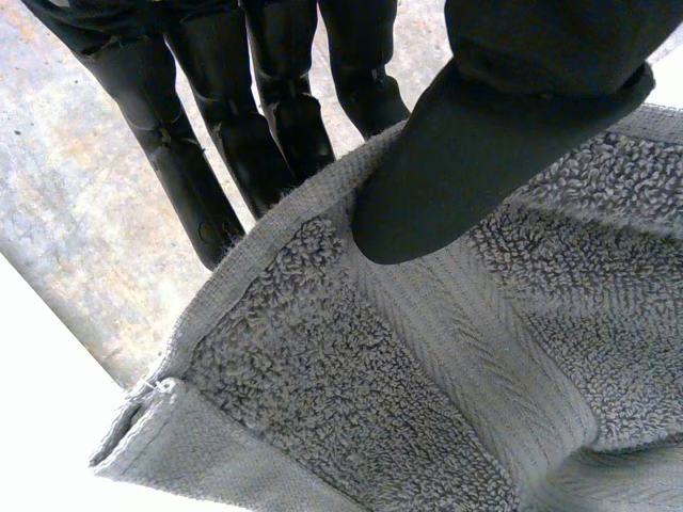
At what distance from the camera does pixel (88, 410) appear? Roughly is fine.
63 centimetres
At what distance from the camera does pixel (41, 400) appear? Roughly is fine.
61 centimetres
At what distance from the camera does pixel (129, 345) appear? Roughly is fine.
65 centimetres
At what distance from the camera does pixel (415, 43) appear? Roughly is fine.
68 centimetres
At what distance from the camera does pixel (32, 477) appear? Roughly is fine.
62 centimetres
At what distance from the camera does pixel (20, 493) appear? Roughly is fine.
62 centimetres
